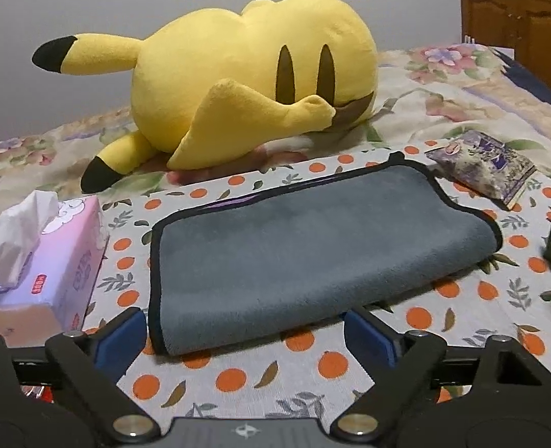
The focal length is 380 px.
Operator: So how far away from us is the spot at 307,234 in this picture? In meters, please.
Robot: 0.347
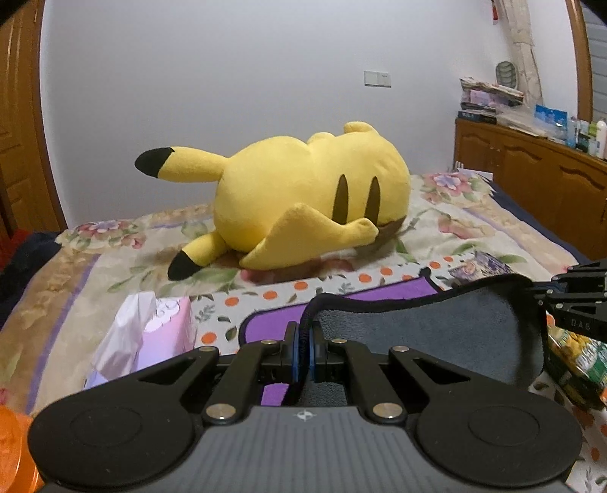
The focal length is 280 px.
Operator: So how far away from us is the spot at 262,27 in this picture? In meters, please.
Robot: 1.069
